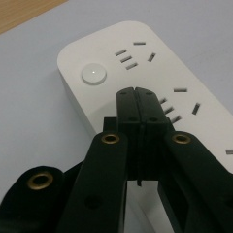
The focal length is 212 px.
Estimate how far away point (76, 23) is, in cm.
18.9
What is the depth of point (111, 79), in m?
0.125
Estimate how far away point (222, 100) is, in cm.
15.3
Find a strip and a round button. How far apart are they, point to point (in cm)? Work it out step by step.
Strip: at (205, 116), depth ≈ 11.3 cm
Round button: at (93, 74), depth ≈ 12.4 cm
Difference across the image ≈ 6.6 cm
Depth difference = 12.4 - 11.3 = 1.1 cm
Straight-line distance = √(difference across the image² + depth difference²) = √(6.6² + 1.1²) = 6.7 cm
